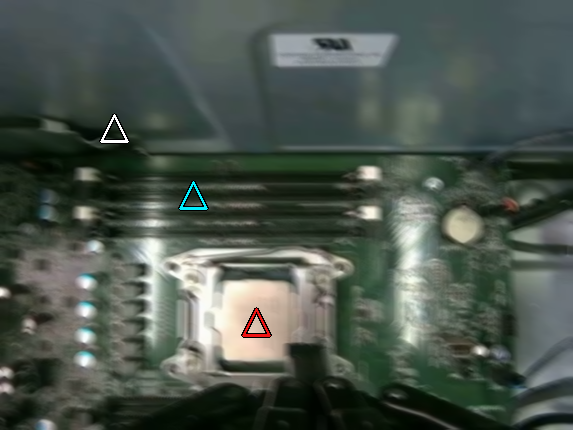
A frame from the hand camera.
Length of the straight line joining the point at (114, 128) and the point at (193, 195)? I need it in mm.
53 mm
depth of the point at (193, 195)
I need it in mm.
198 mm
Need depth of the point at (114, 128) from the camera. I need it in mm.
165 mm
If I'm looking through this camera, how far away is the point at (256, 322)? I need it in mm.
189 mm
